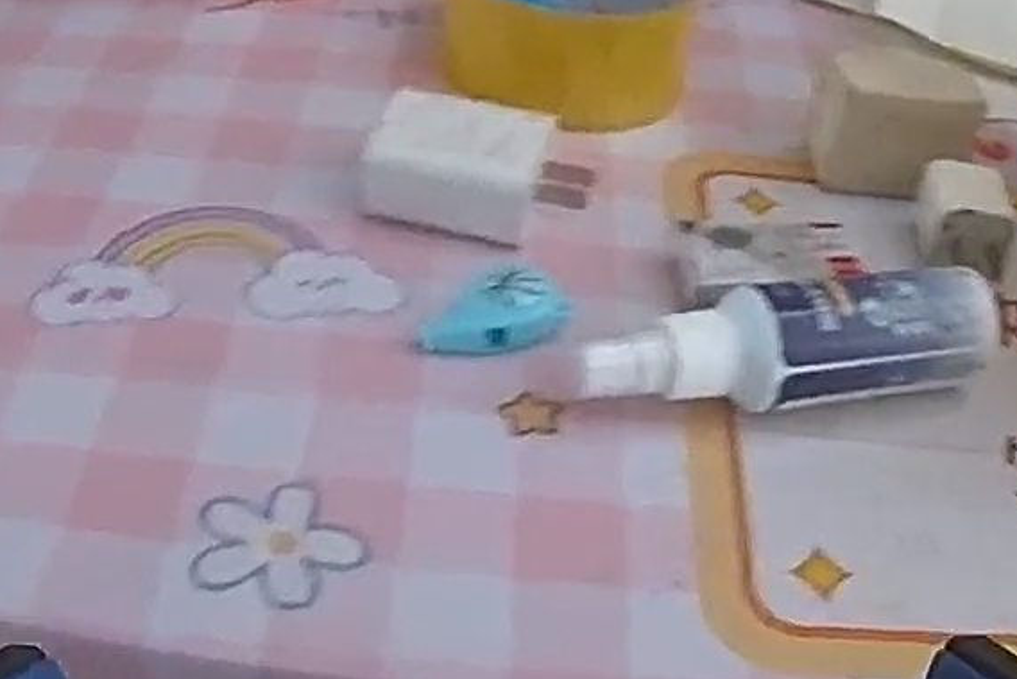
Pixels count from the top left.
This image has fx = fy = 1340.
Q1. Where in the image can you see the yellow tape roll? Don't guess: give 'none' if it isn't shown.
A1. (568,24)

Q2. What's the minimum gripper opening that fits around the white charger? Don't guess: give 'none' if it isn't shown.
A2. 5.3 centimeters

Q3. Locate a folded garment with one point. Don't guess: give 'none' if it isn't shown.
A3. none

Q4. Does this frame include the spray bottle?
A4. yep

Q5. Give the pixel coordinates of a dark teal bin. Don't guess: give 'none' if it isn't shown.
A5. none

